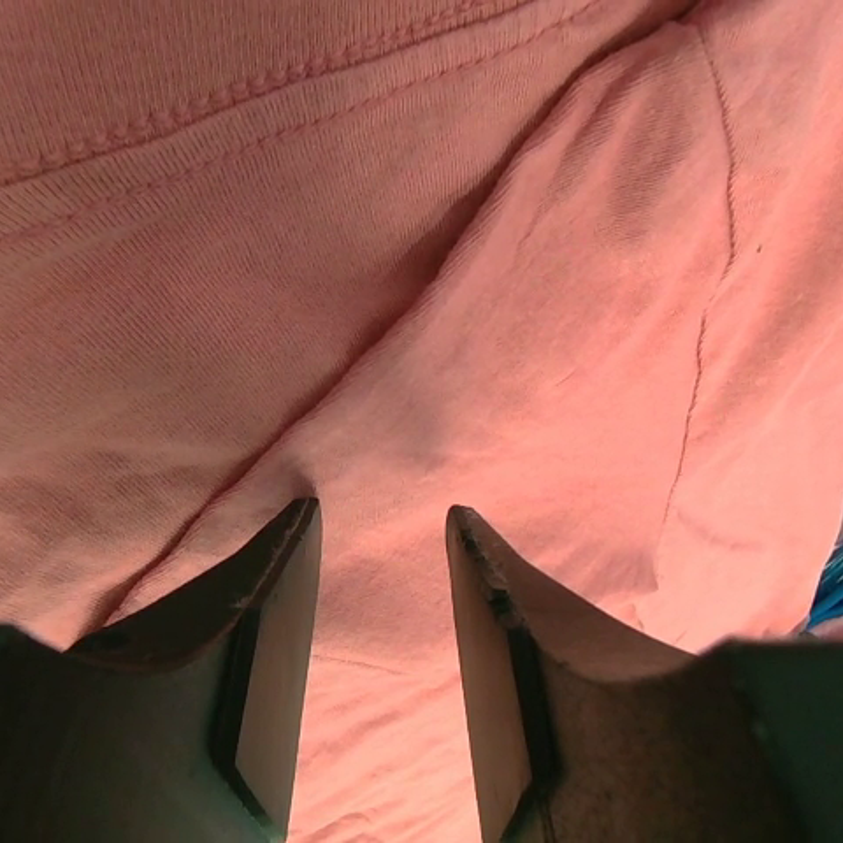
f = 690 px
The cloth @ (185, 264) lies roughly 2.8 inches from the fingertips.
